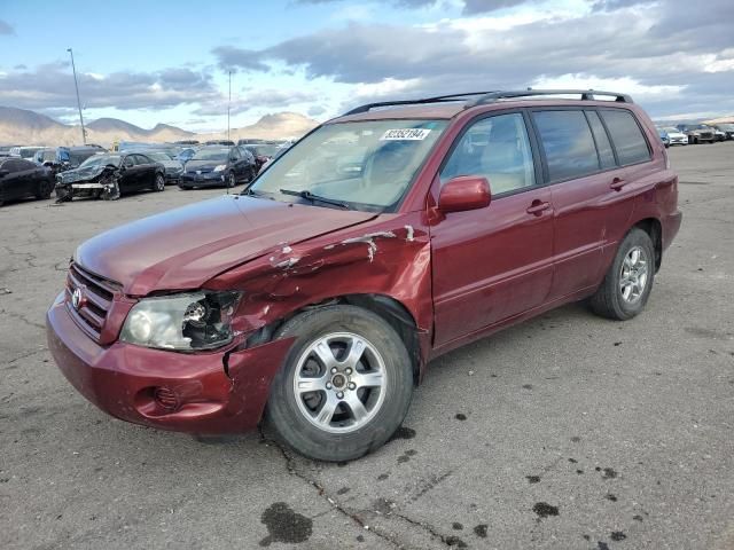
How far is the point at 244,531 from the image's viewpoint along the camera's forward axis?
2.54 meters

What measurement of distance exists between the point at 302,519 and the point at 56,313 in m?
1.80

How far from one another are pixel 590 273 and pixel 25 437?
3.73 m

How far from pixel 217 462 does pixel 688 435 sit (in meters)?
2.38

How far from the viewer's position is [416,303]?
3207 mm

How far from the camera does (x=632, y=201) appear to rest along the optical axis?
15.3ft

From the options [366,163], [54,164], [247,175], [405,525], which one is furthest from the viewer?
[54,164]

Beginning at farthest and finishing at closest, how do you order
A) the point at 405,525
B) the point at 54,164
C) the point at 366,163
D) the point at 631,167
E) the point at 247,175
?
the point at 54,164, the point at 247,175, the point at 631,167, the point at 366,163, the point at 405,525

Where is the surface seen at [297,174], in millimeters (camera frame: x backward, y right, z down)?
(-4086, -458, -662)

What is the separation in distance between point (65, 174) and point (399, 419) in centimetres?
1782

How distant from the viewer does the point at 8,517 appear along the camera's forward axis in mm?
2672

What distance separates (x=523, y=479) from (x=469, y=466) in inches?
10.1

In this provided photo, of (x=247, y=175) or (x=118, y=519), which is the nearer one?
(x=118, y=519)

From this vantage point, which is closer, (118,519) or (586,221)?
(118,519)

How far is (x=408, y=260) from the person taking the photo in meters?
3.17

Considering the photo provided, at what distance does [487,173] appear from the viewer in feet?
12.1

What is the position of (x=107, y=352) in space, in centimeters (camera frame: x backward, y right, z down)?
(-272, -114, 34)

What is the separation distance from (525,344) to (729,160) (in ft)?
80.5

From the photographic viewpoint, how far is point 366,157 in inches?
149

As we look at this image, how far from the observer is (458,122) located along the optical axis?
11.8ft

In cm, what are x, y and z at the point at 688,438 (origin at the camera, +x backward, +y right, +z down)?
(-313, 163, 83)

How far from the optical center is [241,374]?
266 cm
